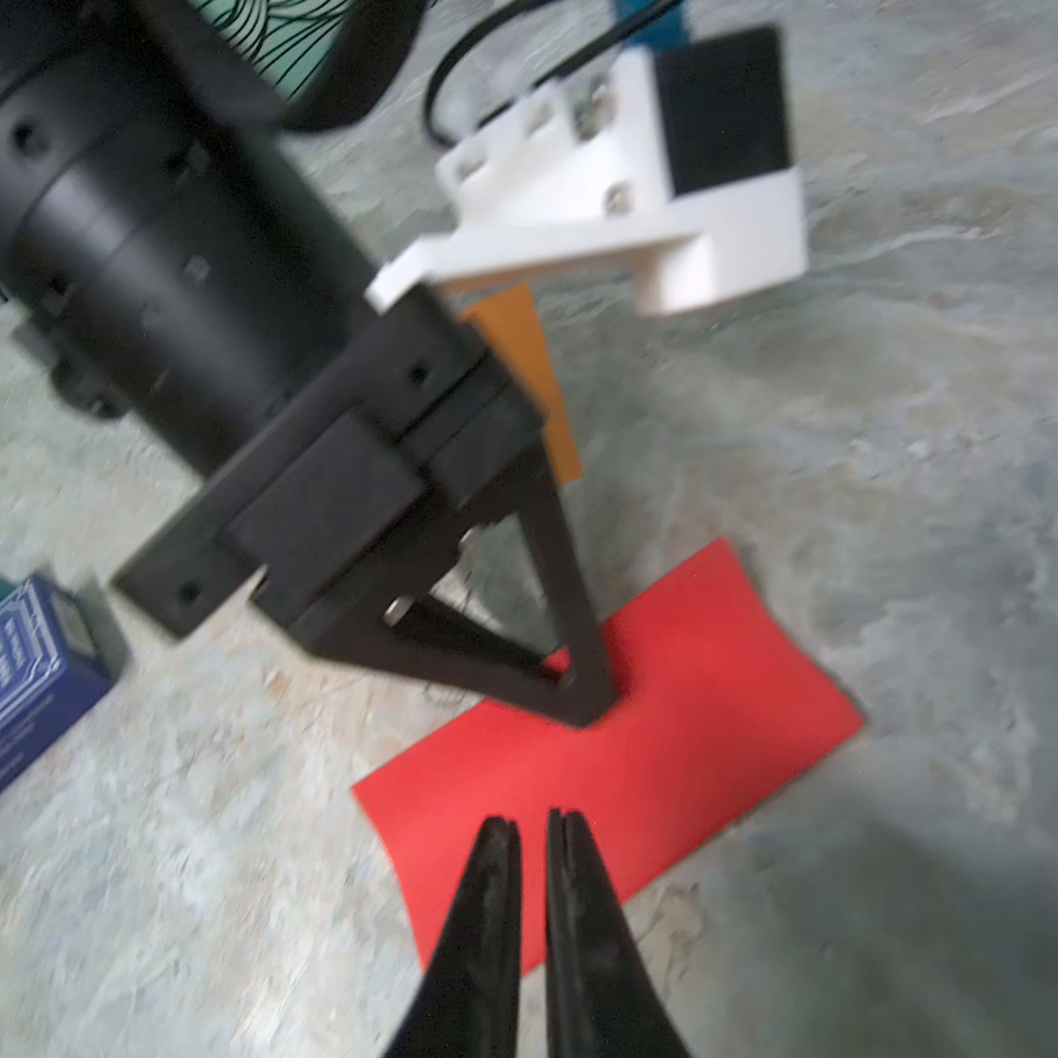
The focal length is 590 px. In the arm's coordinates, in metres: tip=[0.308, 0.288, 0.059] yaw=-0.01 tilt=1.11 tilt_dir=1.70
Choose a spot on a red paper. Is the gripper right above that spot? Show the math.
Red paper: pixel (732, 714)
Spot straight below the gripper: (592, 902)
Gap right in the image ≈ 0.040 m
Gap up in the image ≈ 0.037 m
Image right, in the arm's axes = (cos(yaw), sin(yaw)) = (cos(-0.01), sin(-0.01)) = (1.000, -0.010)
Image up, in the arm's axes = (-sin(yaw), cos(yaw)) = (0.010, 1.000)
Move = gap right × image right + gap up × image up = 0.040 × (1.000, -0.010) + 0.037 × (0.010, 1.000) = (0.040, 0.037) m
Goal = tip + move = (0.308, 0.288) + (0.040, 0.037) = (0.348, 0.325) m
Length of the move = √(0.040² + 0.037²) = 0.054 m
Lined up (within 0.02 m)? 0.054 ≥ 0.02, so no
